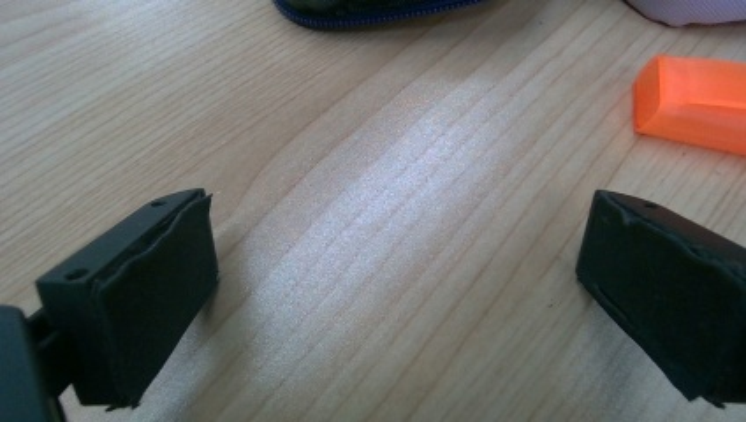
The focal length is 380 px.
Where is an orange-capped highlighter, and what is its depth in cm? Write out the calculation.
Pixel: (690, 90)
Opposite edges: (688, 143), (693, 59)
Span in pixels = √((693 − 688)² + (143 − 59)²) = 84 px
Real span ≈ 2.4 cm
Depth = focal length × real span / span in pixels = 380 × 2.4 / 84 = 10.9 cm
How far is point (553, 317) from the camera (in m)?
0.094
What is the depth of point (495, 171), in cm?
10.9
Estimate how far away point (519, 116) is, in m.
0.117
